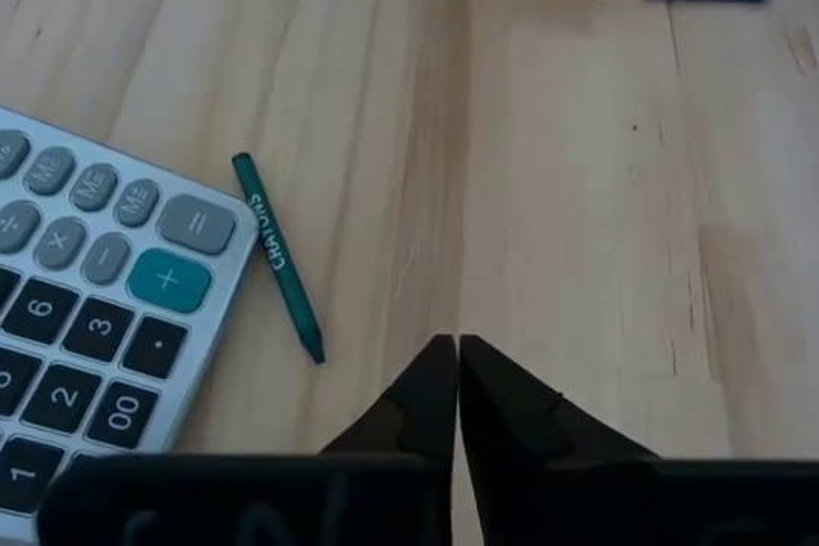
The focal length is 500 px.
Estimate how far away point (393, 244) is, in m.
0.199
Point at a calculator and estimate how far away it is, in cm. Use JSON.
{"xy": [49, 332], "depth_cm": 14.8}
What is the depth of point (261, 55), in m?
0.220
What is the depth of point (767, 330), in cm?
21.7
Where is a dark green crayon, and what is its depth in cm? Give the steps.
Location: (278, 258)
Opposite edges: (238, 153), (321, 363)
Span in the image = √((321 − 238)² + (363 − 153)²) = 226 px
Real span ≈ 8.8 cm
Depth = focal length × real span / span in the image = 500 × 8.8 / 226 = 19.5 cm
